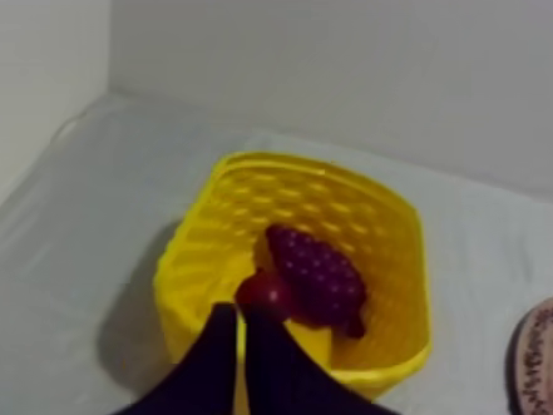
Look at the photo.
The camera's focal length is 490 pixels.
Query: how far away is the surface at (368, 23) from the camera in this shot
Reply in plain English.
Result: Somewhere near 625mm.
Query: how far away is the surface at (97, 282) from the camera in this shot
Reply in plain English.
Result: Somewhere near 435mm.
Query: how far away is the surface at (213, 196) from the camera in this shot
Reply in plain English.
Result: Somewhere near 417mm.
